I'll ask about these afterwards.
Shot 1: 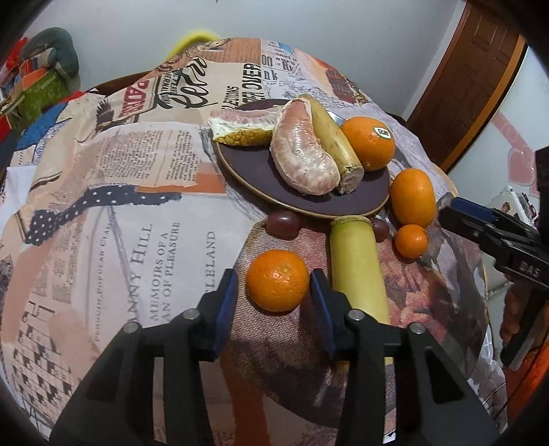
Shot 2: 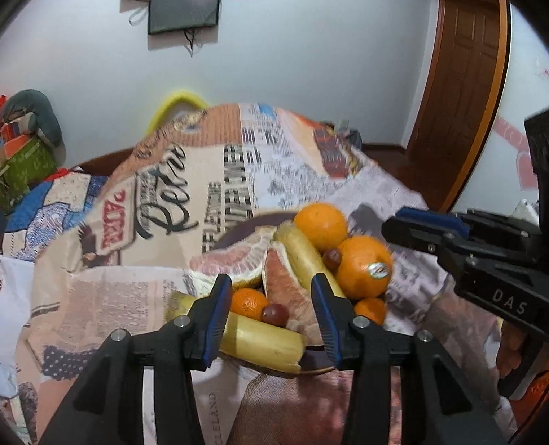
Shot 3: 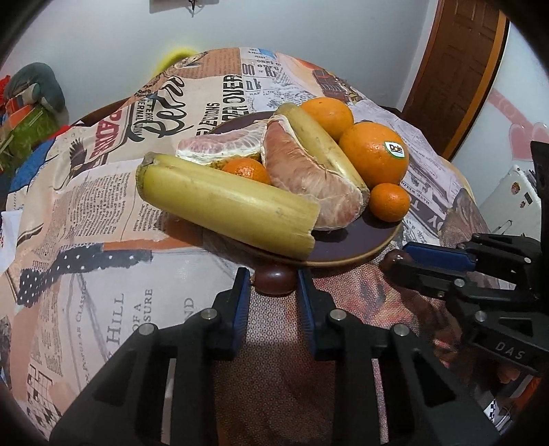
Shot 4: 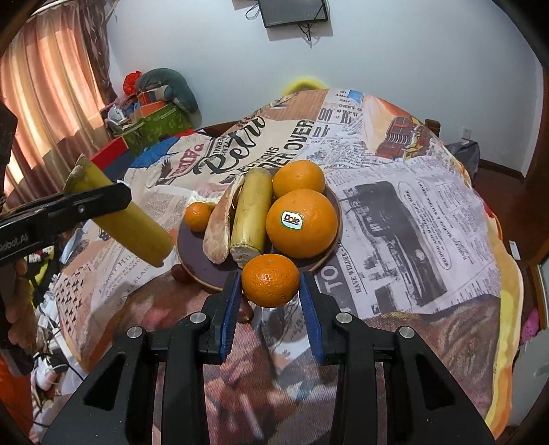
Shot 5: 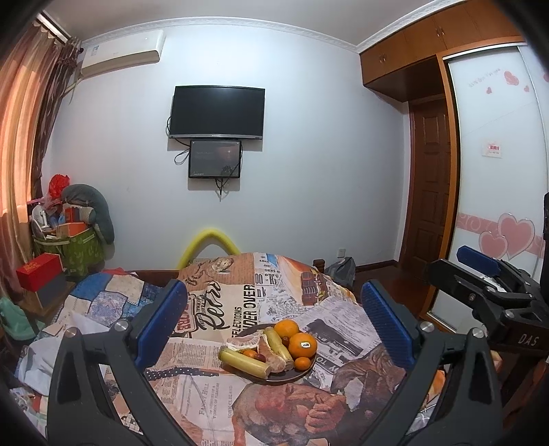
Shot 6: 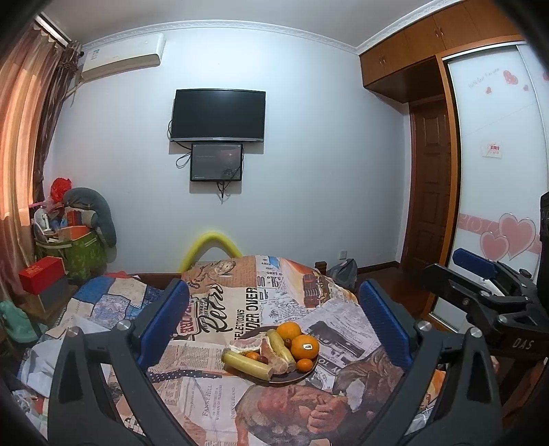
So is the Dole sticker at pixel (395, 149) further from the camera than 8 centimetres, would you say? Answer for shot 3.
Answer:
yes
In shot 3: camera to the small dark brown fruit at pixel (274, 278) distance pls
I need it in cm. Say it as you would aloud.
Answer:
eleven centimetres
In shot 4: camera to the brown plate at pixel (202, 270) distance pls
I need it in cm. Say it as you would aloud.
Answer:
twenty-one centimetres
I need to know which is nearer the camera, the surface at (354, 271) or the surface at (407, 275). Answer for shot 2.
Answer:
the surface at (354, 271)
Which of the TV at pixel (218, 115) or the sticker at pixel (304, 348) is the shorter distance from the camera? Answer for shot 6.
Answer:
the sticker
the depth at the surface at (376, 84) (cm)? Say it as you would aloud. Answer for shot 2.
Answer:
one hundred forty-six centimetres
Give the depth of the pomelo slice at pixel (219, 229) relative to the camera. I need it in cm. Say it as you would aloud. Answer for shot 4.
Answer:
twenty-one centimetres
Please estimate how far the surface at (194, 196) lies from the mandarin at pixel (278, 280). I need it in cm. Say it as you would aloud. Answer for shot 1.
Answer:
nine centimetres
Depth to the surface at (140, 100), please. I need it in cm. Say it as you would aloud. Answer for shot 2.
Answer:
one hundred one centimetres
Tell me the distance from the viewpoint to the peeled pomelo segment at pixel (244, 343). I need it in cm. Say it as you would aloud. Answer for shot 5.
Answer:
forty-two centimetres
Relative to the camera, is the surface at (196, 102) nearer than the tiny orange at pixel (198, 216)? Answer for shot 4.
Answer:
no
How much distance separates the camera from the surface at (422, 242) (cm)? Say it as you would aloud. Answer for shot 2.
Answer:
eleven centimetres
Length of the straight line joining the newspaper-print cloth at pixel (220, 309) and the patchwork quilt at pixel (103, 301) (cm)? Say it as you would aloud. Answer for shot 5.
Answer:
sixty-three centimetres
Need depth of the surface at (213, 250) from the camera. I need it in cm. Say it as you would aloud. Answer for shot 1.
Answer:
thirteen centimetres
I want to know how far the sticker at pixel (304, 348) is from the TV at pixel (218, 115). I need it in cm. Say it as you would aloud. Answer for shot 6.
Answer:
one hundred fifty-six centimetres
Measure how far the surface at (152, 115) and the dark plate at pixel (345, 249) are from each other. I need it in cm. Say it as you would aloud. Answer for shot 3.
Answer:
thirty-five centimetres
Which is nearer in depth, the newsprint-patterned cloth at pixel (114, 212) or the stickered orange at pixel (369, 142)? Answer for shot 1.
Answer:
the newsprint-patterned cloth
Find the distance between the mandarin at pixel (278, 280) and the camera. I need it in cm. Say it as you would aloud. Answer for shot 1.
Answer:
ten centimetres
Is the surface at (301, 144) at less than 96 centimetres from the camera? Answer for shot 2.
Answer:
yes
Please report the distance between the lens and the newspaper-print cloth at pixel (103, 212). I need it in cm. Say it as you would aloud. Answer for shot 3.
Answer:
thirteen centimetres
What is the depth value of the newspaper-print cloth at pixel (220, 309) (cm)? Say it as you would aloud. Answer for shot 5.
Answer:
sixty-two centimetres
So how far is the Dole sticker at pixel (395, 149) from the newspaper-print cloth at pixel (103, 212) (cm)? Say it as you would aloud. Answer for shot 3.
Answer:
twenty-four centimetres
